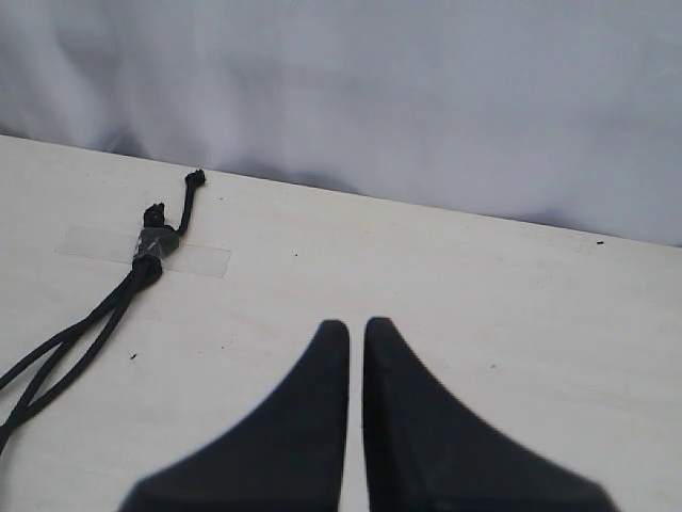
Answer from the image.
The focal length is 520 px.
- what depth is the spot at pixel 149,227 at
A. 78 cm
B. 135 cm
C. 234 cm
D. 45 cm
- D
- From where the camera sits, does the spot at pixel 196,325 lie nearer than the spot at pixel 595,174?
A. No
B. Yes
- B
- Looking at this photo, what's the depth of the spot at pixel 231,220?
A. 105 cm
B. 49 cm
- B
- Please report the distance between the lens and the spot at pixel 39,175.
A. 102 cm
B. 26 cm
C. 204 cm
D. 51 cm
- D
